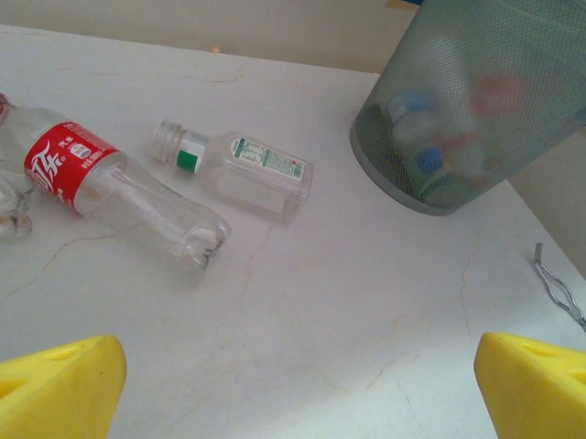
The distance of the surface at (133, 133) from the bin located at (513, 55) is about 383 millimeters.
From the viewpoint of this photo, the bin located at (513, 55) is 327 millimeters away.
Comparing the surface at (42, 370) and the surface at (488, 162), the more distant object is the surface at (488, 162).
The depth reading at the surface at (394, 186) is 485 millimeters.
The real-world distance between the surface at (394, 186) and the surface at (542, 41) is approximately 222 millimeters.
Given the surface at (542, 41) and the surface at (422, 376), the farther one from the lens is the surface at (422, 376).
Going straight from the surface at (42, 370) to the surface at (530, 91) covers 415 millimeters.
